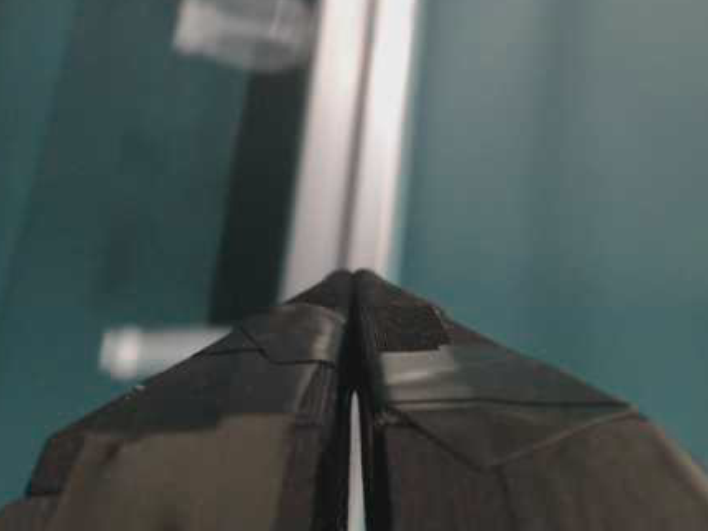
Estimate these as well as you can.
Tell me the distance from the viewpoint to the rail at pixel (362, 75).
The camera depth at the rail at pixel (362, 75) is 344 mm.
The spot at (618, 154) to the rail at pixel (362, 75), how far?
The direct distance between the spot at (618, 154) and the rail at pixel (362, 75) works out to 111 mm.
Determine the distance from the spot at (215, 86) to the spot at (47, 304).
The 3D distance between the spot at (215, 86) and the spot at (47, 304) comes to 99 mm.
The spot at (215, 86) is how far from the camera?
The camera is separated from the spot at (215, 86) by 382 mm.
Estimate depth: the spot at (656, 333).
From where the picture was taken, the spot at (656, 333) is about 370 mm away.
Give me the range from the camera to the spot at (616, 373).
The range from the camera to the spot at (616, 373) is 363 mm.
